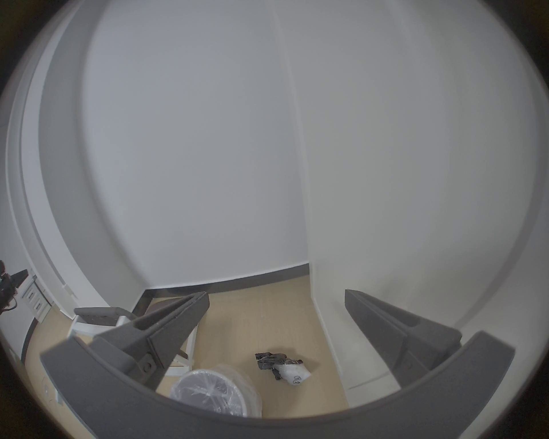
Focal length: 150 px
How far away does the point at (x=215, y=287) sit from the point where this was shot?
76.5 centimetres.
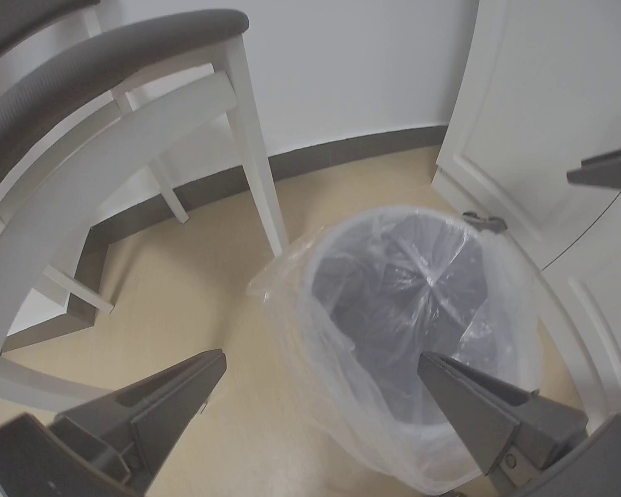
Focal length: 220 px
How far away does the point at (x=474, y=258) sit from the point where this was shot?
20.6 centimetres.
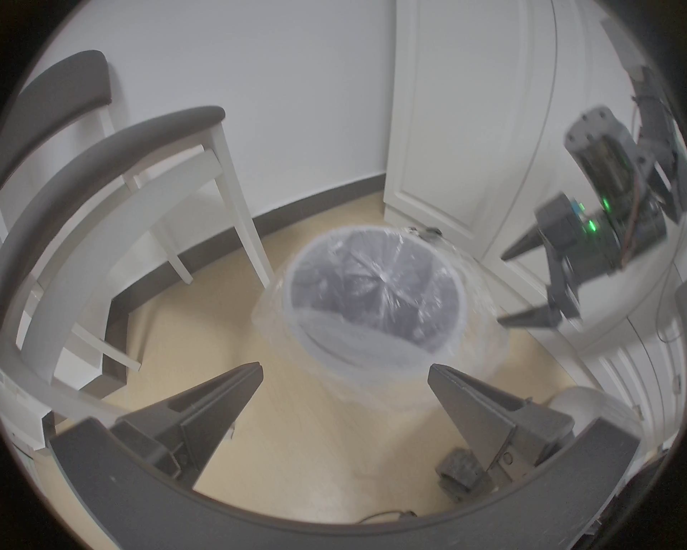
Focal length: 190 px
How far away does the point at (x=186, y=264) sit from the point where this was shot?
52.4 centimetres.
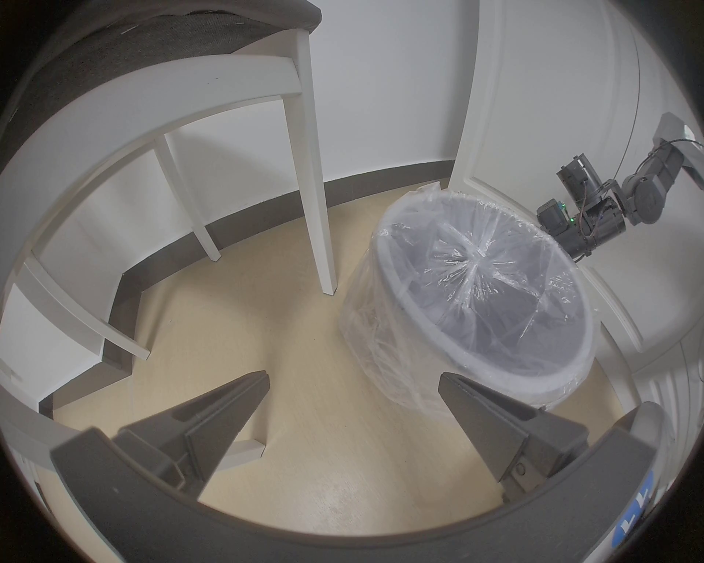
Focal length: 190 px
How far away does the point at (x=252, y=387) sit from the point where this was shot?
7.7 centimetres.
